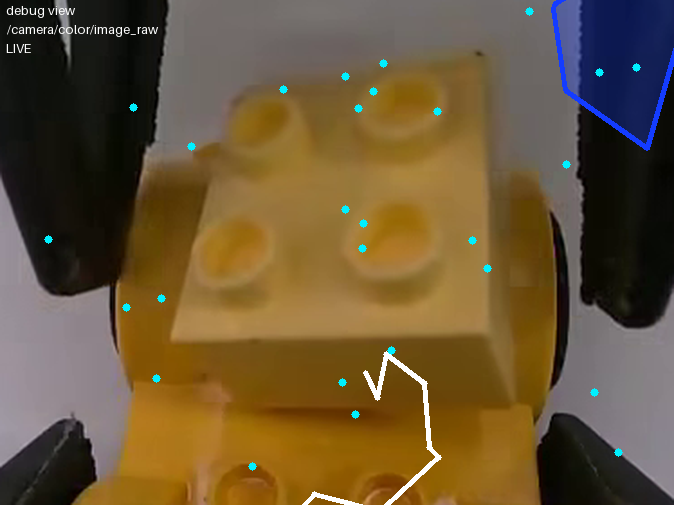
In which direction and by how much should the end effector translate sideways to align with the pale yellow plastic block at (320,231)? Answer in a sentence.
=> Measured left/right from the fingertips, the pale yellow plastic block at (320,231) sits 2 millimeters to the right.
